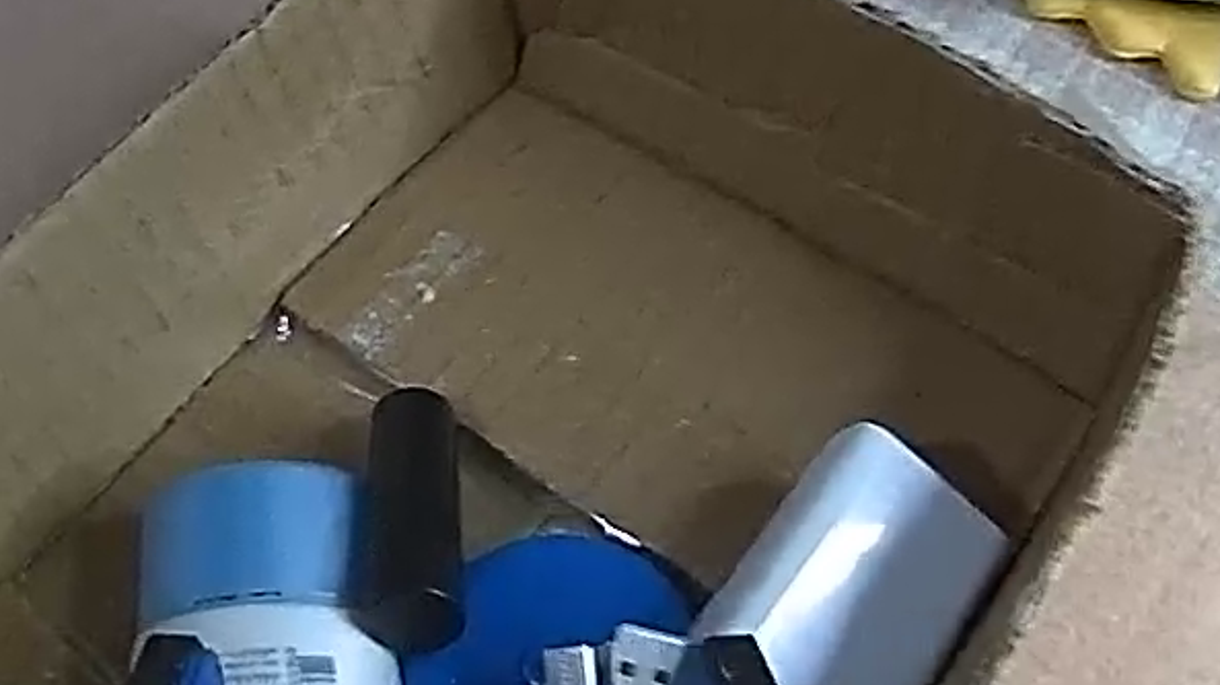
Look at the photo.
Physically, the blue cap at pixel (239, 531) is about 39 mm in length.
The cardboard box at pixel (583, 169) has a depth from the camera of 278 mm.
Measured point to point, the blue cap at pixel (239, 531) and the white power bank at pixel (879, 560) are 107 mm apart.
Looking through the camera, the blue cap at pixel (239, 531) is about 215 mm away.
